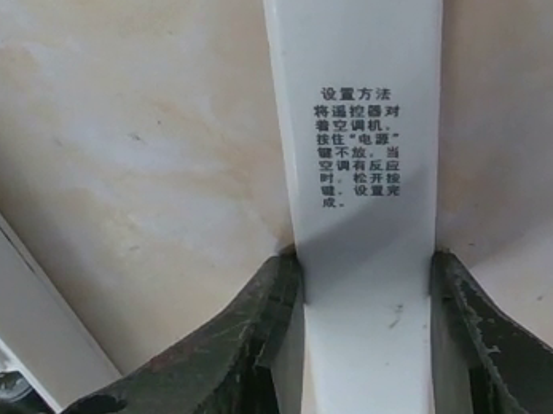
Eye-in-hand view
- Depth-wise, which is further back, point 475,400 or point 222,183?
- point 222,183
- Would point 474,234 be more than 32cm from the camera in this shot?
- no
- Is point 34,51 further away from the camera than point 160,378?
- yes
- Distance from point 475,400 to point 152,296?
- 10.3cm
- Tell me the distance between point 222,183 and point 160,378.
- 6.1cm
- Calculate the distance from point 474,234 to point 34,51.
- 9.1cm
